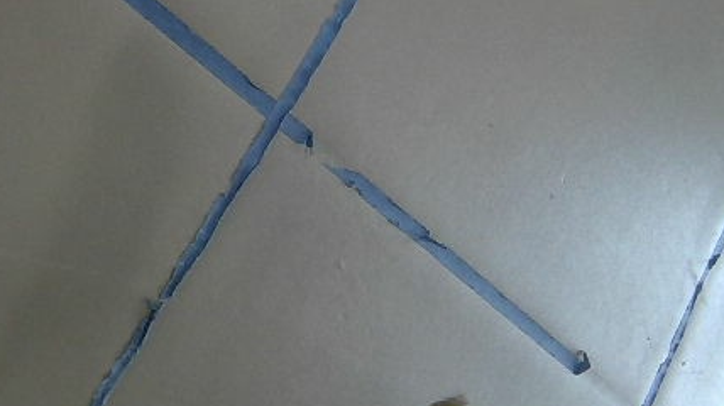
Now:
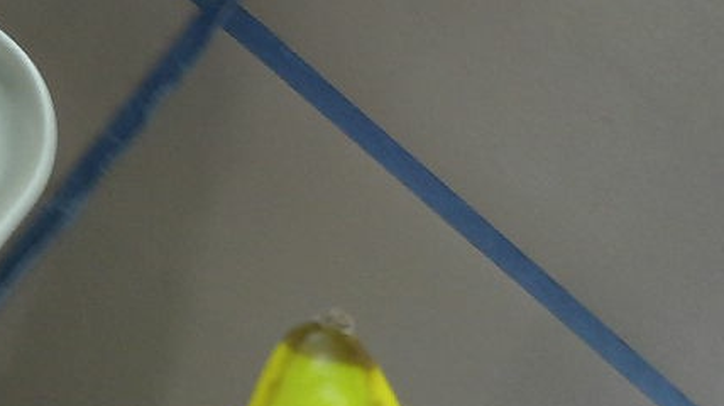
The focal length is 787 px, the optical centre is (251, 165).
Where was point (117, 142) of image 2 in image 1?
out of view
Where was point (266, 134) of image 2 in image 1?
out of view
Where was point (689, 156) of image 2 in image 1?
out of view
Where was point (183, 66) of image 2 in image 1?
out of view
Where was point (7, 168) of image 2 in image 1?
out of view
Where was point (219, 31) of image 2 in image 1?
out of view
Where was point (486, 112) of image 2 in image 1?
out of view
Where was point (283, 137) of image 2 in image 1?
out of view
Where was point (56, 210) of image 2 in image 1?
out of view
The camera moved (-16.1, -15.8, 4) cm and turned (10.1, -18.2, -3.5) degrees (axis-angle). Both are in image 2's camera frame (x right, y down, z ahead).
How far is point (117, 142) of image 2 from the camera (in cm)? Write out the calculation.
In image 1: out of view, so can't triangulate
Depth by eye ~ 25.4 cm
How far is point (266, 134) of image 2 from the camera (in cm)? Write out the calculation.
In image 1: out of view, so can't triangulate
Depth by eye ~ 26.4 cm
